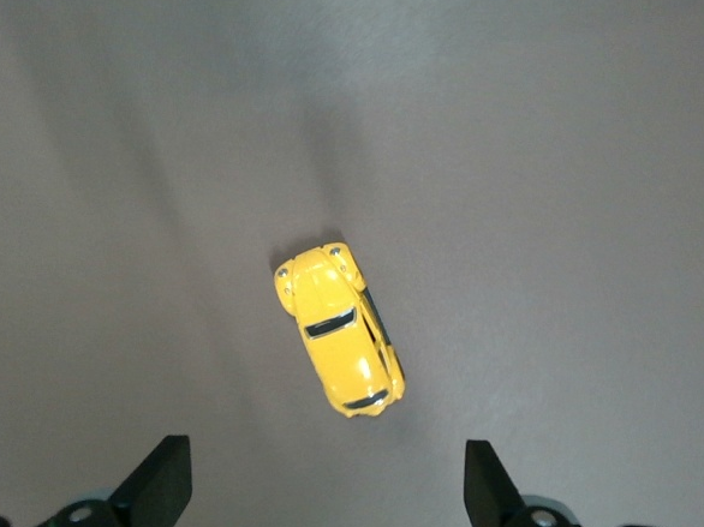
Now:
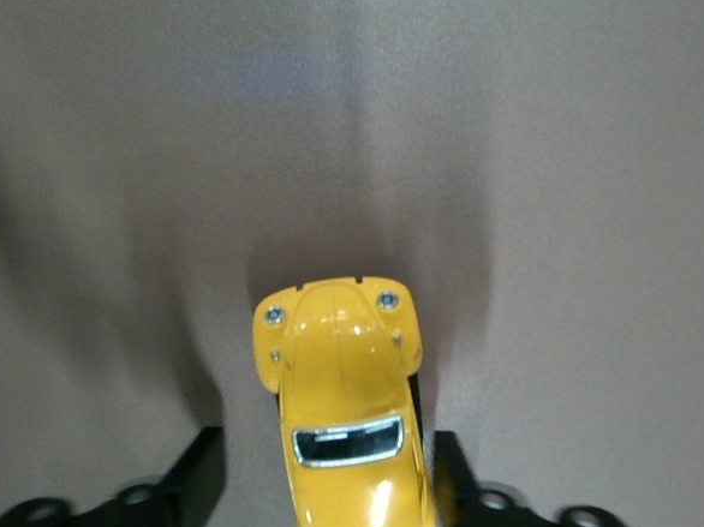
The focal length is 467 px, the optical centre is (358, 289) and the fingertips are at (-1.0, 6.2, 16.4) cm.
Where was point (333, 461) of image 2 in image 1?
[324, 334]
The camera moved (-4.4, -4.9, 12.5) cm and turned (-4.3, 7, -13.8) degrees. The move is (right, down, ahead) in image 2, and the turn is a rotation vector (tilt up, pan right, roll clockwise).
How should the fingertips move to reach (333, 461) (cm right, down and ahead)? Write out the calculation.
Match in image 1: (324, 334)
Lens distortion: small
Without the rotation = (324, 334) rotated by (4.3, -7, 13.8) degrees = (261, 283)
Disparity in y = 283 - 461 = -178 px
Pixels from centre = 283 - 289 = -6 px
Depth = (focal length * move down - pixels from centre * move ahead) / disparity = (467 * (-4.9) - (-6) * 12.5) / (-178) = (-2288.3 - (-75)) / (-178) = -2213.3 / (-178) = 12.4 cm
Right of the camera = (x - centre x) * depth / focal length = (333 - 358) * 12.4 / 467 = -0.7 cm
Down from the camera = (y - centre y) * depth / focal length = (461 - 289) * 12.4 / 467 = 4.6 cm
Offset = (right, down, depth) - fingertips = (-0.7, 4.6, 12.4) - (-1.0, 6.2, 16.4) = (0.3, -1.6, -4.0) cm
Between the fingers? no
